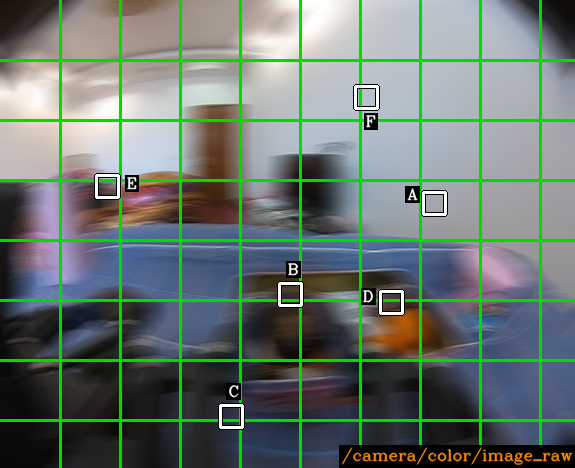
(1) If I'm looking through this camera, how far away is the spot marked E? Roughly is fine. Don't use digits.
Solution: two thousand eight hundred twenty-nine millimetres
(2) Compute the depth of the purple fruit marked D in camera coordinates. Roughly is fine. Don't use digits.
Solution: two hundred eighteen millimetres
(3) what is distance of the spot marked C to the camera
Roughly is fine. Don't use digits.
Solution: one hundred thirty-four millimetres
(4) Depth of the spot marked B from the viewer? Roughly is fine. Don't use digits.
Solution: one hundred five millimetres
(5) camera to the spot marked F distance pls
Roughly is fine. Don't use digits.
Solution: one thousand one hundred forty-two millimetres
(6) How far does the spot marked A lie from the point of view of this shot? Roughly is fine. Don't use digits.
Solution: nine hundred thirteen millimetres
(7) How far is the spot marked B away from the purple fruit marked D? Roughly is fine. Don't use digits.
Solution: one hundred sixty-two millimetres
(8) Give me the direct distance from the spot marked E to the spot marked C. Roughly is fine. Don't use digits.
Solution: four thousand three hundred eighty-three millimetres
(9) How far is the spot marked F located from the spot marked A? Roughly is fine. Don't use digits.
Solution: eight hundred thirty-two millimetres
